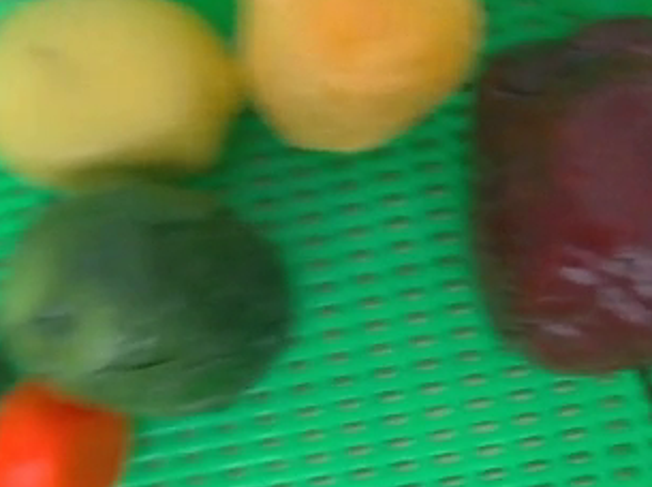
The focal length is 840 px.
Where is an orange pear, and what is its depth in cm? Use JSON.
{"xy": [353, 11], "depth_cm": 18.4}
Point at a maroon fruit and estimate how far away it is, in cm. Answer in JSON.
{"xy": [642, 193], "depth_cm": 16.0}
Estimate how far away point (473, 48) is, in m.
0.196
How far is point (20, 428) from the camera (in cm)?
20.3
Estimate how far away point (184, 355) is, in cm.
17.8
